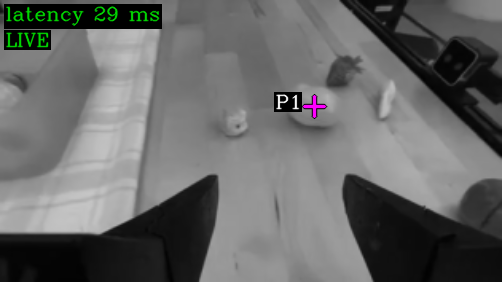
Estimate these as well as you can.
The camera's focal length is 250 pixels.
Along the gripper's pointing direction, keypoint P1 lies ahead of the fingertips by 14.4 cm.
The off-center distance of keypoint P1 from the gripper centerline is 4.8 cm right.
